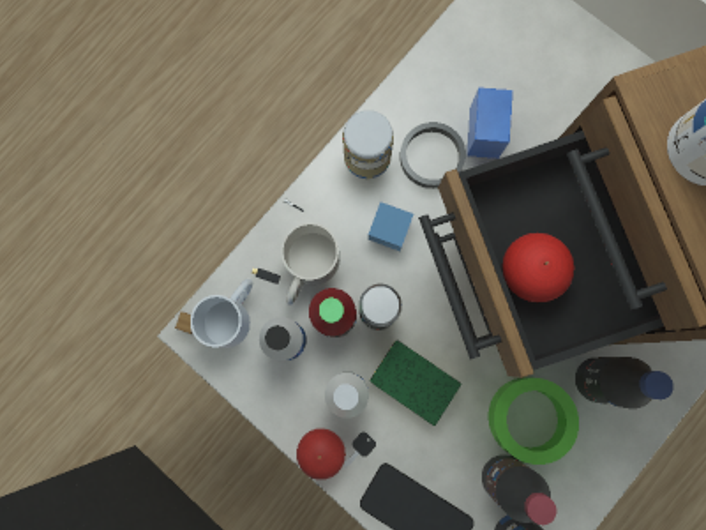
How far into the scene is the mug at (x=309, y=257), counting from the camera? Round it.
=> roughly 1.15 m
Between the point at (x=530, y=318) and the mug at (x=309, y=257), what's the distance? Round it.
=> roughly 0.38 m
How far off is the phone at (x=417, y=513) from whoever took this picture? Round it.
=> roughly 1.10 m
